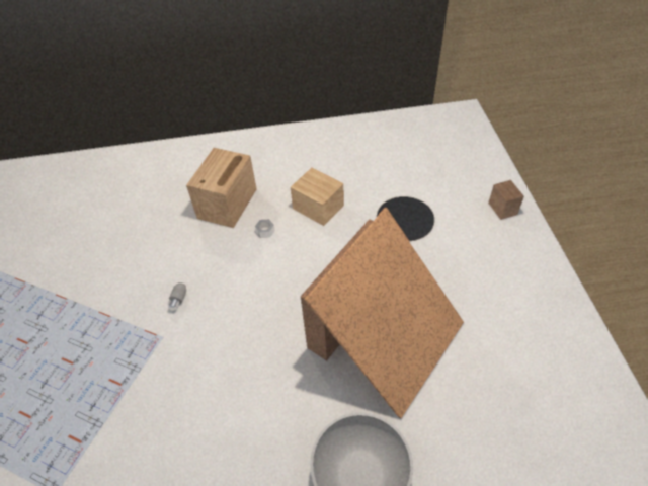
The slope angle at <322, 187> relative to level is 0°.
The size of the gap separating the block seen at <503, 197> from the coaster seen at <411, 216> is 9.0 cm.
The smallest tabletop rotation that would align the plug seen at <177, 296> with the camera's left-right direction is 80°.
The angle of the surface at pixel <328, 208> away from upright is 0°.
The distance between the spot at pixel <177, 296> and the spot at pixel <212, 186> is 16.5 cm.
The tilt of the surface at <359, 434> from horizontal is 40°.
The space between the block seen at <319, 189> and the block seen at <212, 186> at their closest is 7.2 cm.
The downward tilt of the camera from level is 51°.
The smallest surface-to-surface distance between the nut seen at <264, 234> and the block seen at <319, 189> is 4.6 cm.
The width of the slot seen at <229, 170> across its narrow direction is 1.4 cm.
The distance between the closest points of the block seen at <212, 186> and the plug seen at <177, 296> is 12.3 cm.
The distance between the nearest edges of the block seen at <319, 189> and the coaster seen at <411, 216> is 5.4 cm.
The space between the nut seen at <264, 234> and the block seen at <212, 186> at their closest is 3.6 cm.
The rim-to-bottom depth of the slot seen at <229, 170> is 2.1 cm.
